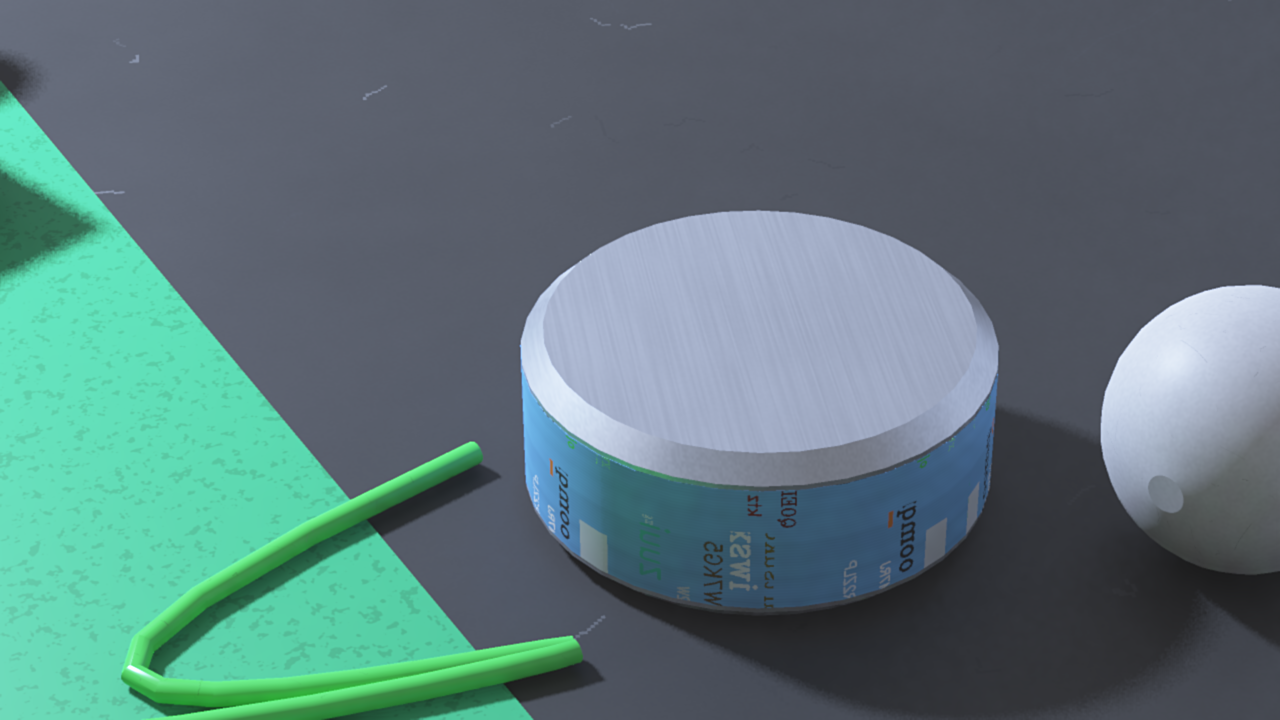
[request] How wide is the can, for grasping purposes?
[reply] Roughly 0.082 m
